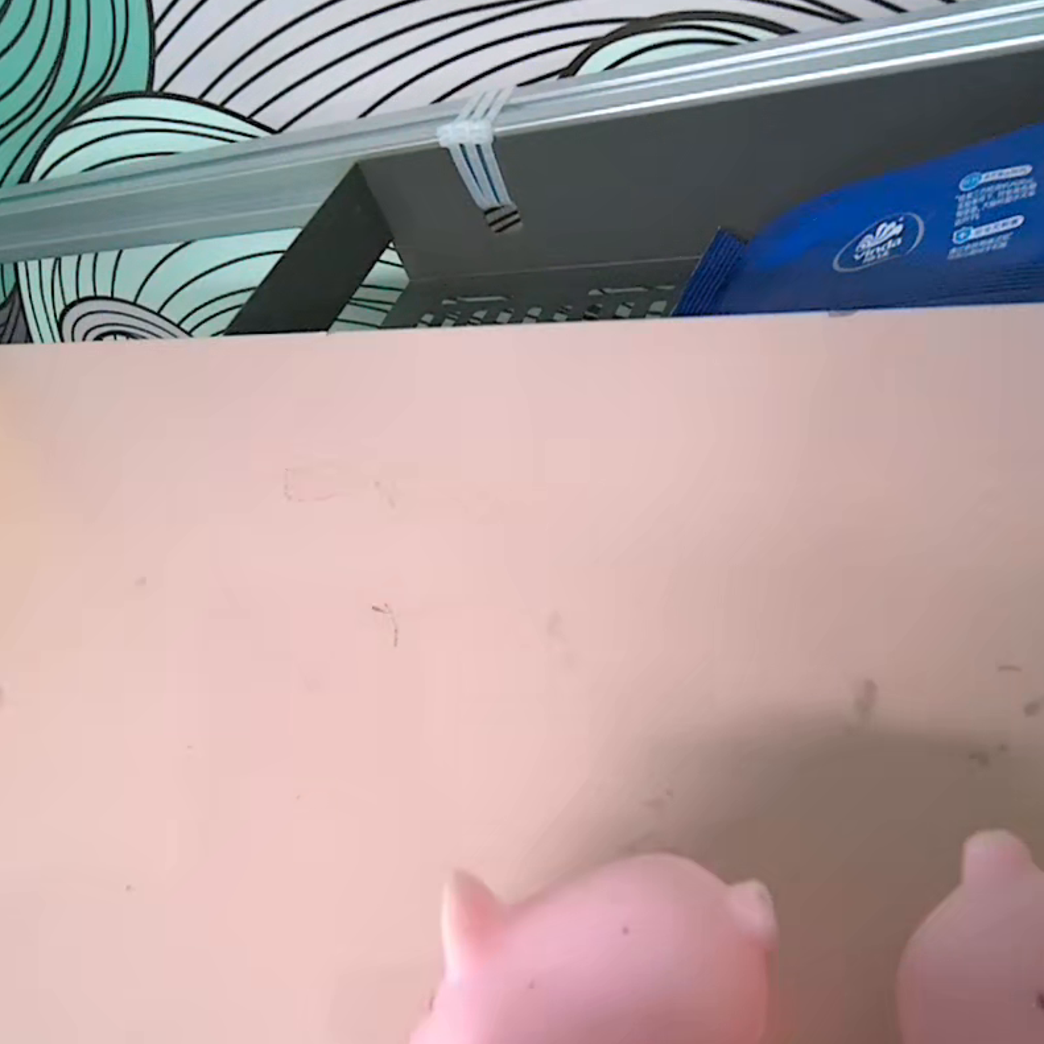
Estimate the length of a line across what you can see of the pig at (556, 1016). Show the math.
Real span ≈ 3.8 cm
Edge pixels: (427, 1005), (765, 1035)
Span in the image = sqrt((765 - 427)^2 + (1035 - 1005)^2) = 339 px
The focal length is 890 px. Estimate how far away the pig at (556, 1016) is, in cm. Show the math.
Depth = focal length * real span / span in the image = 890 * 3.8 / 339 = 10.0 cm
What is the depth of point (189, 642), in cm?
19.4
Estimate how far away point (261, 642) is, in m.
0.186
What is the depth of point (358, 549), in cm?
19.3
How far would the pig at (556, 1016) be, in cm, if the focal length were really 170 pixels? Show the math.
Depth = focal length * real span / span in the image = 170 * 3.8 / 339 = 1.9 cm
